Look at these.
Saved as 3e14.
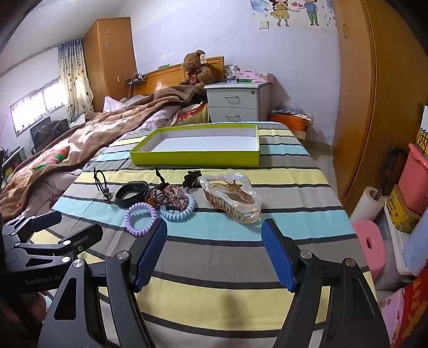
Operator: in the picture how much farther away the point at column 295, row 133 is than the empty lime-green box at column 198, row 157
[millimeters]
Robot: 848 mm
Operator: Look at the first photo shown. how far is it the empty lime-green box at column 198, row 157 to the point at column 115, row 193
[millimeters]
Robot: 175 mm
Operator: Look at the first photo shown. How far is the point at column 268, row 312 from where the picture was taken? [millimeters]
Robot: 106 mm
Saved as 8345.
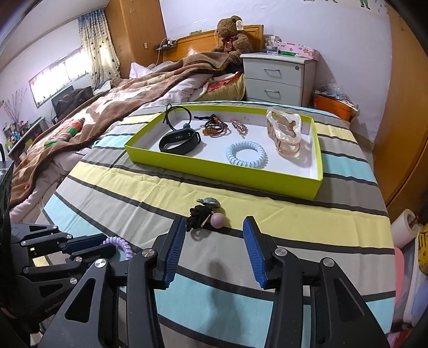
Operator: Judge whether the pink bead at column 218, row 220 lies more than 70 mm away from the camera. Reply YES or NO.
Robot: YES
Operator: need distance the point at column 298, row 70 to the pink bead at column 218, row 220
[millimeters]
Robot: 926 mm
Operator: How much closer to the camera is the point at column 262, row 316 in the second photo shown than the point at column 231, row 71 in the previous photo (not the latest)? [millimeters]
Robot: 1182 mm
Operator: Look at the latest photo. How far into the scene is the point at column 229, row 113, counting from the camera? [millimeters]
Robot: 294 mm
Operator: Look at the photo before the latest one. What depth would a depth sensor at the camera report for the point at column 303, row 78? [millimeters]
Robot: 1091 mm
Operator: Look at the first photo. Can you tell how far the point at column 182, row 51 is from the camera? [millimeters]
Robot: 1489 mm
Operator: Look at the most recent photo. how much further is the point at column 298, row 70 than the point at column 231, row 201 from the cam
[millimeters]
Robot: 504 mm
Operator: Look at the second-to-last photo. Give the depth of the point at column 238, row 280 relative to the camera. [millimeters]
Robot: 140 mm
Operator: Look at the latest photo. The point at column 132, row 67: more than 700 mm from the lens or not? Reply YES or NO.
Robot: YES
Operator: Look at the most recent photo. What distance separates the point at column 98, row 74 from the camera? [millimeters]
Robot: 1765 mm
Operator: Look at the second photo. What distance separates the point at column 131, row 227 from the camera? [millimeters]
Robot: 168 mm
